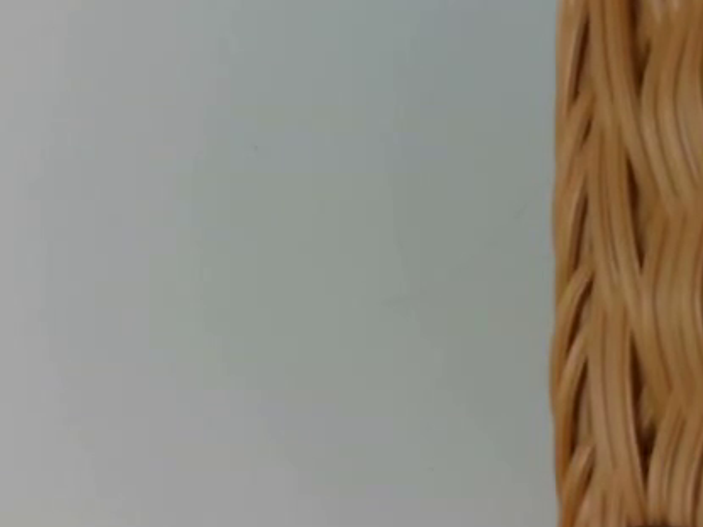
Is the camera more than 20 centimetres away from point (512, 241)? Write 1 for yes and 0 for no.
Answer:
1
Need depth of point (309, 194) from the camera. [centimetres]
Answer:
Estimated at 25.2 centimetres.
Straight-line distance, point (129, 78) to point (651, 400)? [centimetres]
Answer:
It's about 16.8 centimetres.
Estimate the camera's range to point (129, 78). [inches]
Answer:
I'd say 9.7 inches.
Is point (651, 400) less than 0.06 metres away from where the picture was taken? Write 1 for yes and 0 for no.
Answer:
0
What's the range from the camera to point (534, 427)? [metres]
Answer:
About 0.254 metres from the camera.
